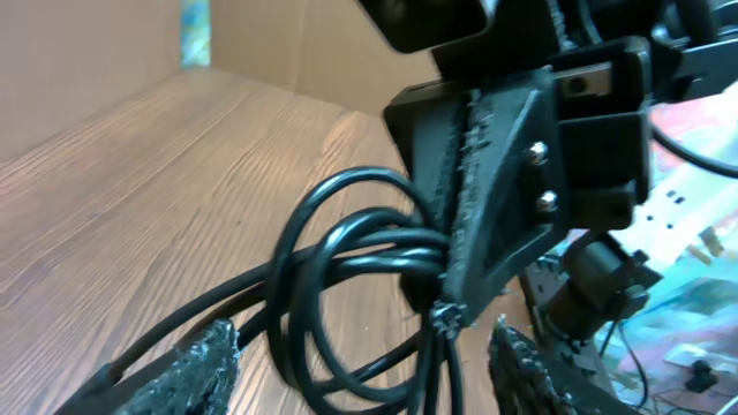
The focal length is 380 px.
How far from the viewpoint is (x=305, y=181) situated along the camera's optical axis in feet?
2.10

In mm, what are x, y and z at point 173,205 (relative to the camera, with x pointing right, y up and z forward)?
(-270, 3, 512)

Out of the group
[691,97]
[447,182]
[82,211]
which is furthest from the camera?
[82,211]

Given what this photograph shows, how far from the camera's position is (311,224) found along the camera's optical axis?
55.5cm

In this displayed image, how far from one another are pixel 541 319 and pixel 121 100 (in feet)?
2.60

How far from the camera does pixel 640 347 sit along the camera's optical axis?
4.137ft

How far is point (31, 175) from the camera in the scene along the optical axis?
0.49 m

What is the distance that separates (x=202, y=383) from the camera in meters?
0.08

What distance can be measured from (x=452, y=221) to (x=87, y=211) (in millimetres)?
516

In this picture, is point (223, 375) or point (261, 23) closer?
point (223, 375)

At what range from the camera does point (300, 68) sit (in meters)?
0.89

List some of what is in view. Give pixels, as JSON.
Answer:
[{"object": "cables", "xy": [369, 256]}]

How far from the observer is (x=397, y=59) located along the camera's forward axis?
854mm

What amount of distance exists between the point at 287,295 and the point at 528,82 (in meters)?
0.10

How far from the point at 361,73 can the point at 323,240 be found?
859mm

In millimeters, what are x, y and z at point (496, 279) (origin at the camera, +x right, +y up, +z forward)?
(41, -23, 121)

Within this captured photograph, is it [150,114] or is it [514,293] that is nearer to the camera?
[514,293]

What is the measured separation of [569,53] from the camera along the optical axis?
133 mm
